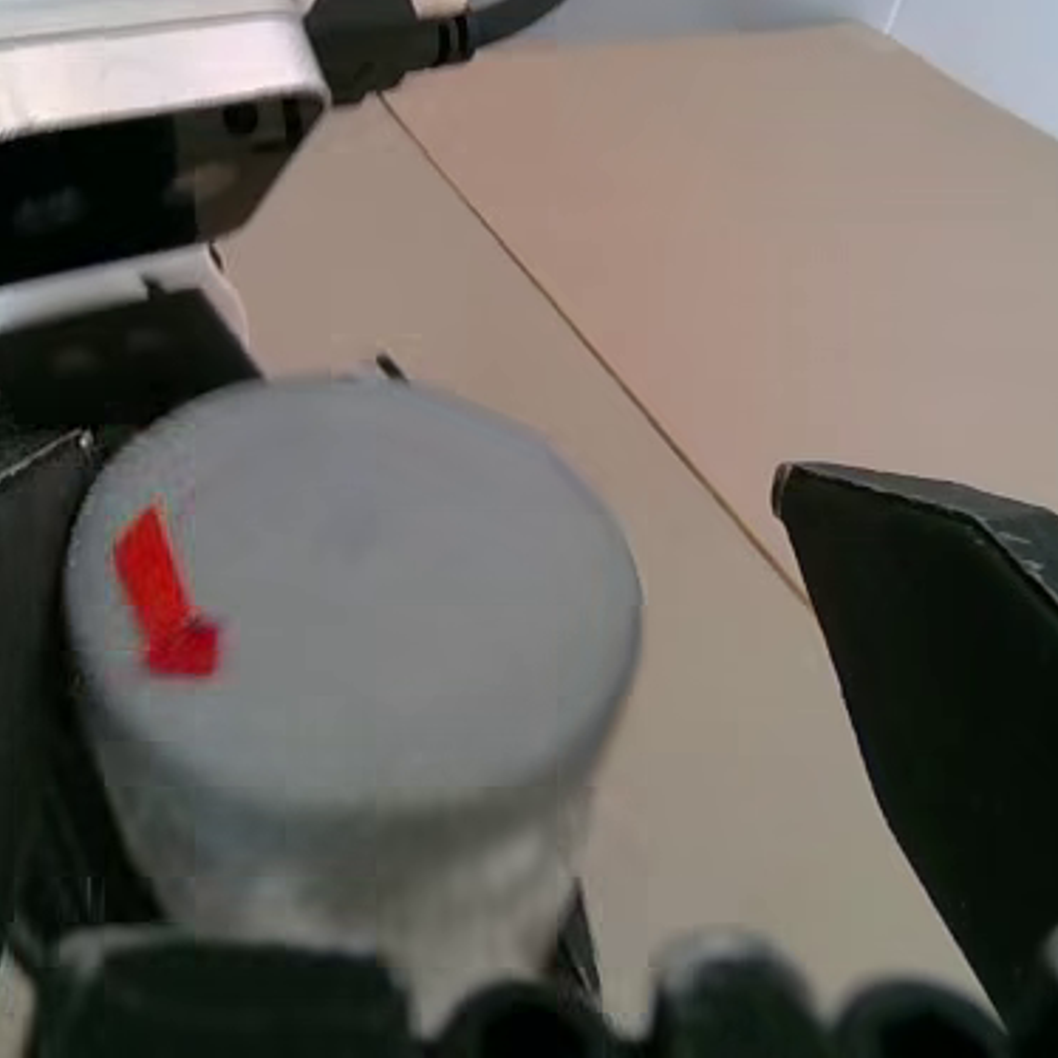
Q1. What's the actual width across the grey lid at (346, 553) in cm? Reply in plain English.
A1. To fit around the grey lid at (346, 553), the fingers should spread 4.4 cm.

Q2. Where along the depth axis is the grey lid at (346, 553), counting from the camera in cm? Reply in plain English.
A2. The grey lid at (346, 553) has a depth from the camera of 8.7 cm.

